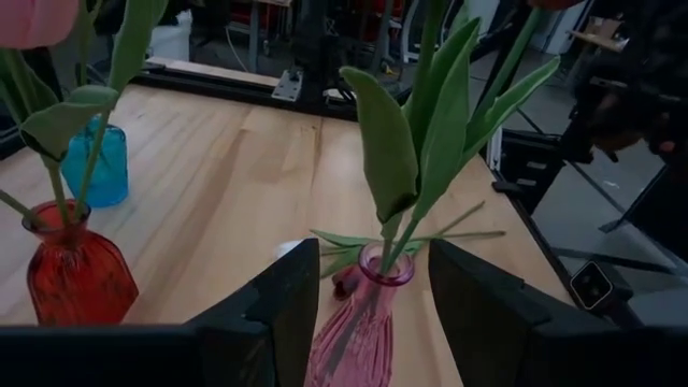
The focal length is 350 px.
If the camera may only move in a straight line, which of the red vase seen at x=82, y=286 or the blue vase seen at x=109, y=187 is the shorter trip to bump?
The red vase

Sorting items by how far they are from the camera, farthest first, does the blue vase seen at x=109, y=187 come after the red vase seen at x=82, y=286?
No

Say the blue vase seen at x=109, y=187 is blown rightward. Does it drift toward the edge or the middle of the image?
The middle

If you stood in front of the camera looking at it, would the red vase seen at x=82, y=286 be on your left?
No

